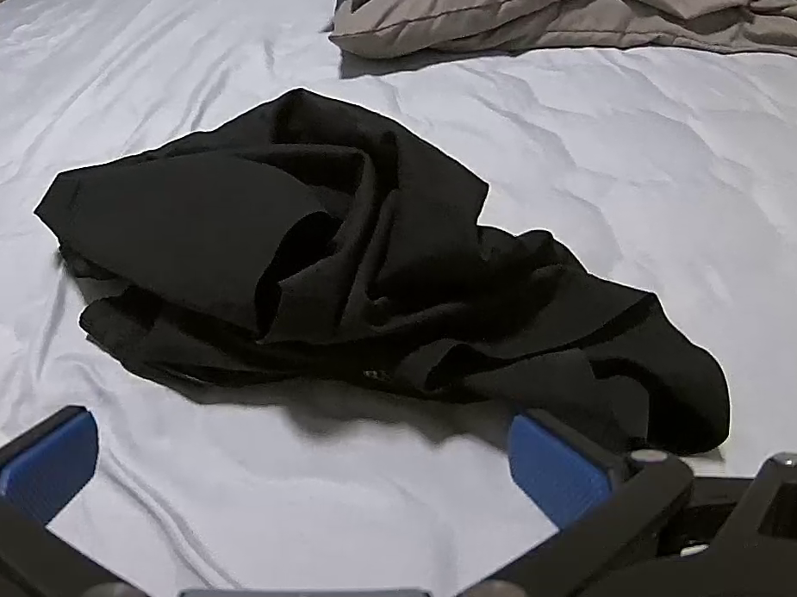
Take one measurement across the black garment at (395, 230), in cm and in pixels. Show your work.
Actual size ≈ 12.6 cm
Opposite edges: (372, 385), (410, 133)
Apparent size = sqrt((410 - 372)^2 + (385 - 133)^2) = 255 px
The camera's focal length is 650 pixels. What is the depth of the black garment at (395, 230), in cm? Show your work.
Depth = focal length * actual size / apparent size = 650 * 12.6 / 255 = 32.1 cm
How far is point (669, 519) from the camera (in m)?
0.07
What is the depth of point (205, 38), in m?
0.81
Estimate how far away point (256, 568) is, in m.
0.26
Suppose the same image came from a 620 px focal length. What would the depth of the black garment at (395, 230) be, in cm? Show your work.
Depth = focal length * actual size / apparent size = 620 * 12.6 / 255 = 30.6 cm
